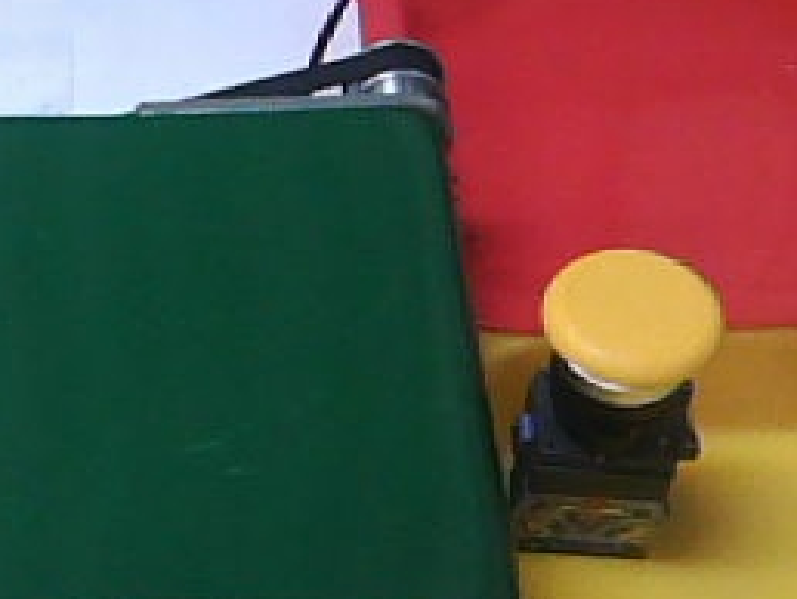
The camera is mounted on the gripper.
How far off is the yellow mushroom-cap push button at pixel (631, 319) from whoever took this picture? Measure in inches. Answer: 12.8 in
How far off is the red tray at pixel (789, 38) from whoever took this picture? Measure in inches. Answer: 19.9 in
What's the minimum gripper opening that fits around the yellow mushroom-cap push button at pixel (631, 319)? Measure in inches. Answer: 1.5 in
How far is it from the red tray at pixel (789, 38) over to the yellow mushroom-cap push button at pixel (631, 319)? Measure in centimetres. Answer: 23.3 cm
